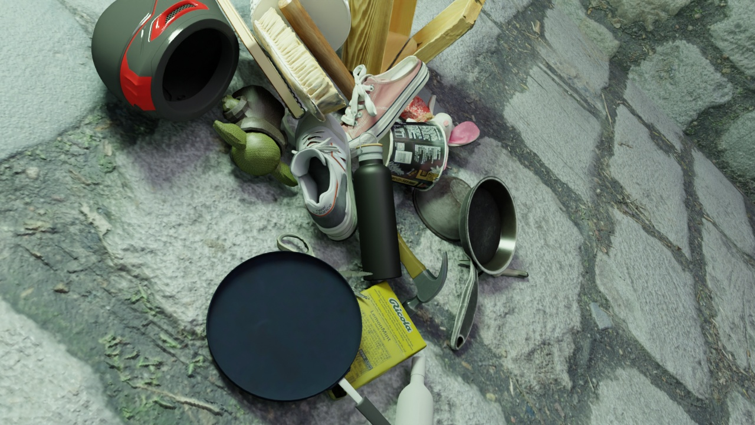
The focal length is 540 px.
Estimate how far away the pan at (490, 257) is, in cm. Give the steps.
Opposite edges: (473, 186), (461, 347)
True size ≈ 29.7 cm
Apparent size = √((473 − 461)² + (347 − 186)²) = 161 px
Distance from the camera = focal length × true size ÷ apparent size = 540 × 29.7 ÷ 161 = 99.6 cm
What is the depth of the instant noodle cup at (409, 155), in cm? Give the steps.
Opposite edges: (382, 155), (447, 155)
True size ≈ 12.2 cm
Apparent size = 447 − 382 = 65 px
Distance from the camera = focal length × true size ÷ apparent size = 540 × 12.2 ÷ 65 = 101.4 cm
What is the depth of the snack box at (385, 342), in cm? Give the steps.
Opposite edges: (344, 376), (418, 331)
True size ≈ 12.4 cm
Apparent size = √((418 − 344)² + (376 − 331)²) = 87 px
Distance from the camera = focal length × true size ÷ apparent size = 540 × 12.4 ÷ 87 = 77.0 cm
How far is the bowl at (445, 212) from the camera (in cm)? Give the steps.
Opposite edges: (446, 175), (446, 240)
True size ≈ 13.0 cm
Apparent size = 240 − 175 = 65 px
Distance from the camera = focal length × true size ÷ apparent size = 540 × 13.0 ÷ 65 = 108.0 cm
